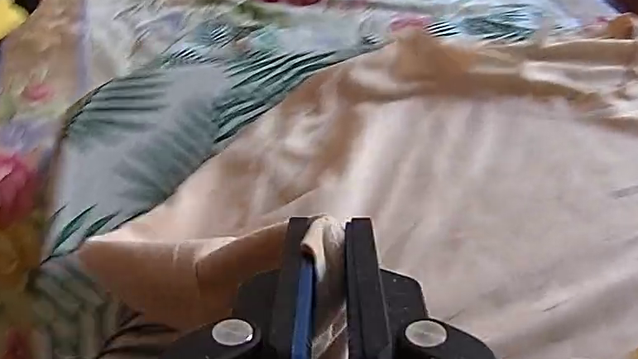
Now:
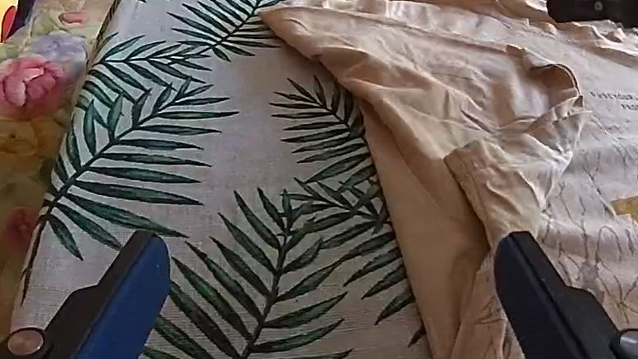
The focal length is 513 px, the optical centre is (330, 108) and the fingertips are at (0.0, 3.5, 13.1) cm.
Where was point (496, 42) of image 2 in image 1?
[495, 144]
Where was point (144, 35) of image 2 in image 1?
[93, 205]
